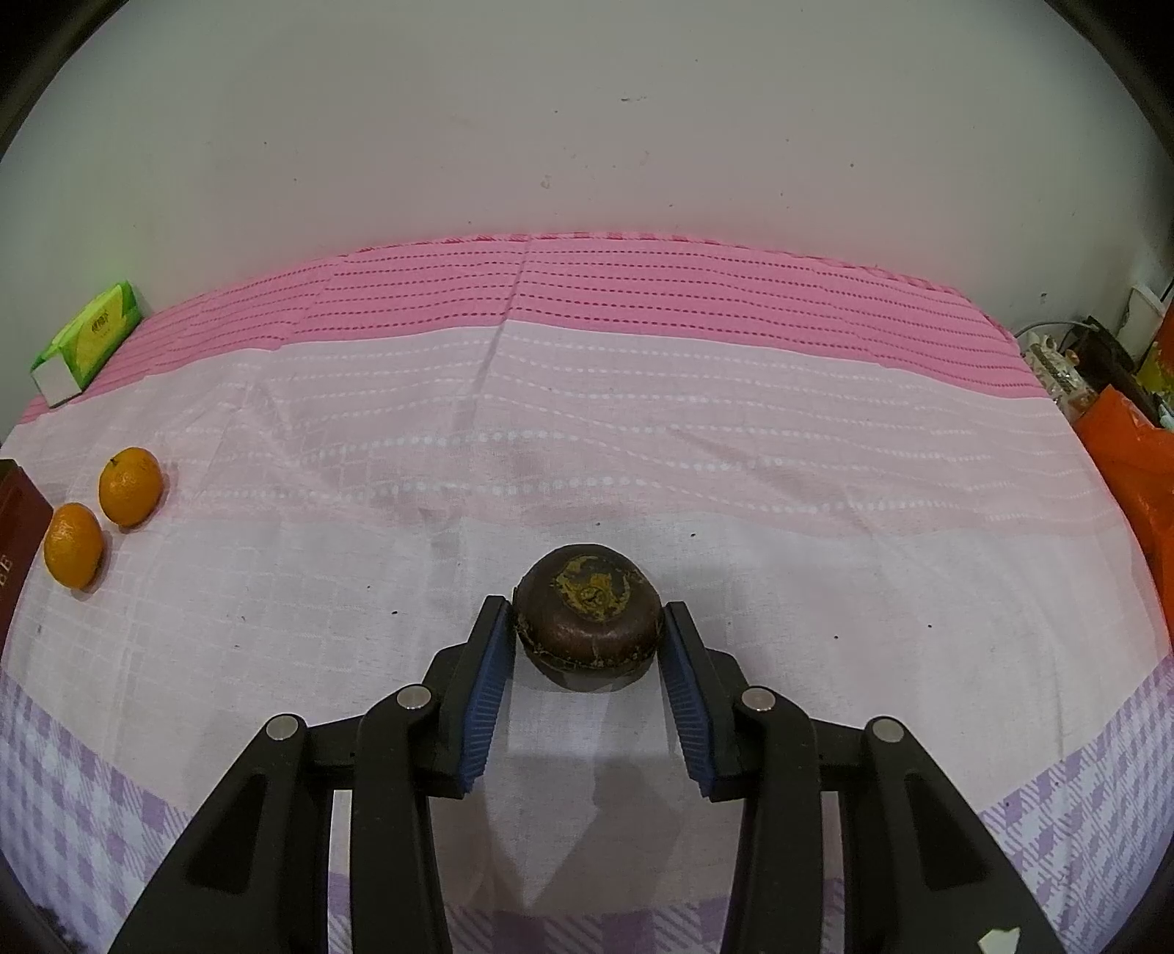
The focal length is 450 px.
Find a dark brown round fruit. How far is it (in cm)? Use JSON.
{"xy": [585, 604], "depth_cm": 10.6}
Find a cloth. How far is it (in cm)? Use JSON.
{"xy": [821, 452], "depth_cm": 17.1}
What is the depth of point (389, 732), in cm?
6.5
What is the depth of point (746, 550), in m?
0.138
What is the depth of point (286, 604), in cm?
12.1
